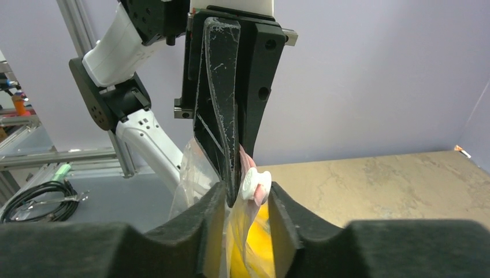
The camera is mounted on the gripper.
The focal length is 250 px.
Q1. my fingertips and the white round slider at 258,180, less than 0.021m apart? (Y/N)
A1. N.

